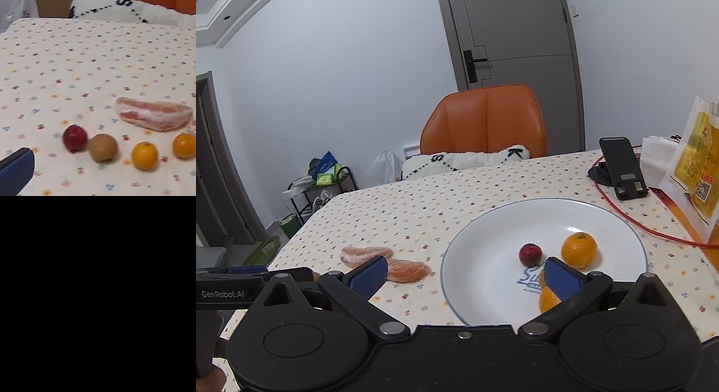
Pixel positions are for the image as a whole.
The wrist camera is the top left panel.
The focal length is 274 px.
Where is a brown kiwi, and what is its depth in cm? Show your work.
Position in the image: (103, 147)
Edge pixels: (90, 155), (116, 141)
Apparent size = sqrt((116 - 90)^2 + (155 - 141)^2) = 30 px
True size: about 2.7 cm
Distance from the camera = focal length * true size / apparent size = 274 * 2.7 / 30 = 24.7 cm
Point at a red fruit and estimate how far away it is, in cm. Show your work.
Position in the image: (75, 137)
Edge pixels: (65, 129), (85, 149)
Apparent size = sqrt((85 - 65)^2 + (149 - 129)^2) = 28 px
True size: about 2.6 cm
Distance from the camera = focal length * true size / apparent size = 274 * 2.6 / 28 = 25.4 cm
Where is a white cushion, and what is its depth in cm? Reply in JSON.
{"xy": [146, 13], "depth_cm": 77.2}
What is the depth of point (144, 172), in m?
0.242
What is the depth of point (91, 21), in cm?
51.6
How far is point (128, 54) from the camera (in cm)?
42.2
